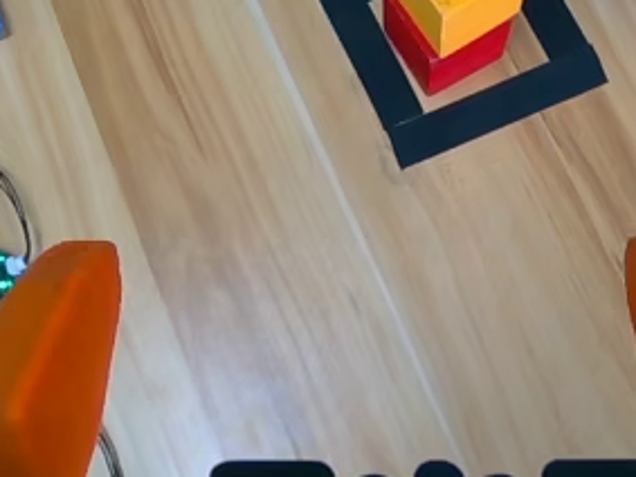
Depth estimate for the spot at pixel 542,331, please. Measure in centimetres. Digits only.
37.2
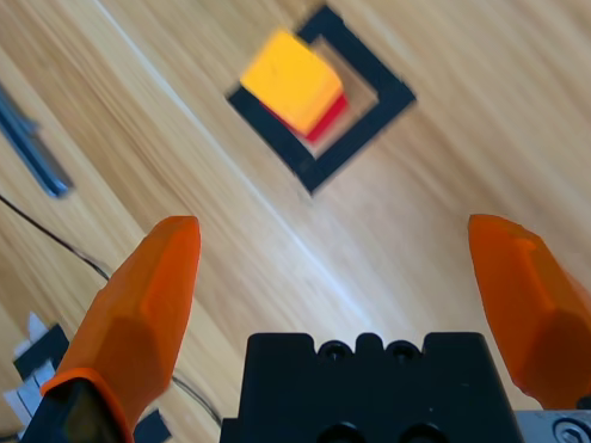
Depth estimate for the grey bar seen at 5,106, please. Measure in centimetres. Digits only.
39.2
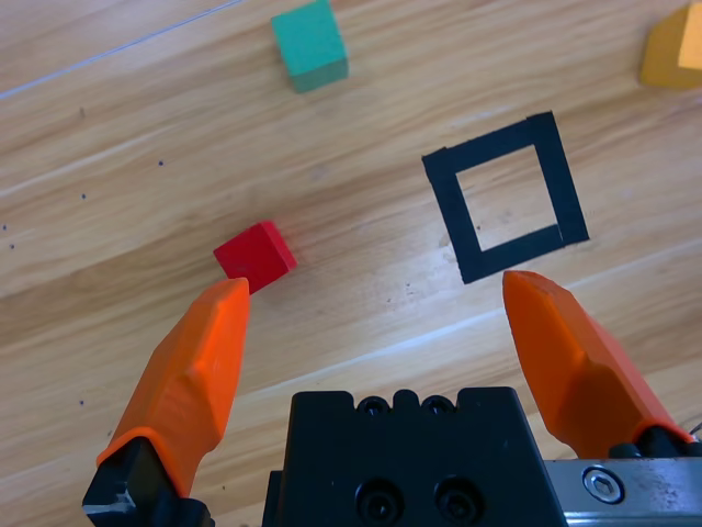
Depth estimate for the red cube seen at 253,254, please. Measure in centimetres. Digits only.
29.4
